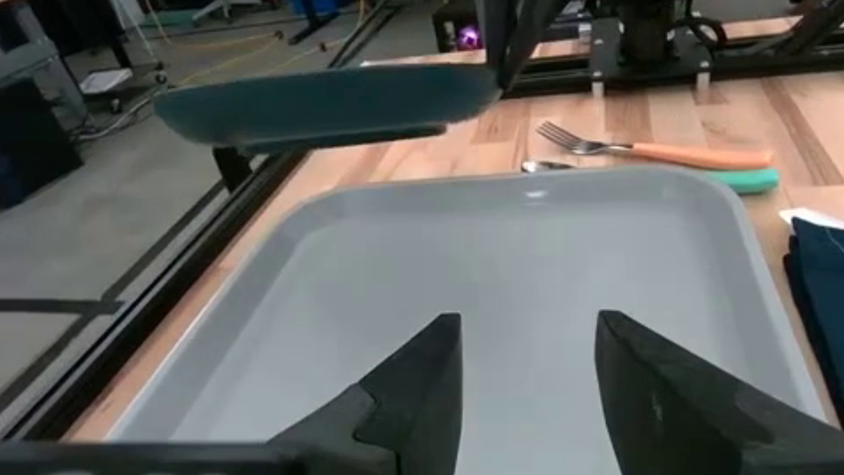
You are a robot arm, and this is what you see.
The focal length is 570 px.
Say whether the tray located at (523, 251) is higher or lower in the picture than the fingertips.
The tray located at (523, 251) is higher in the picture.
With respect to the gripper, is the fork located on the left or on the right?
My answer: right.
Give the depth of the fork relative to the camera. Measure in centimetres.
46.8 centimeters from the camera.
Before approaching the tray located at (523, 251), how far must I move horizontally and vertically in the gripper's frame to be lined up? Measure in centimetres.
Move 1.8 centimeters to the right and 9.4 centimeters down.
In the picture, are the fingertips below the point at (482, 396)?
No.
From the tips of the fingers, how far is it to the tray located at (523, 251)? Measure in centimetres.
30.3 centimeters away.
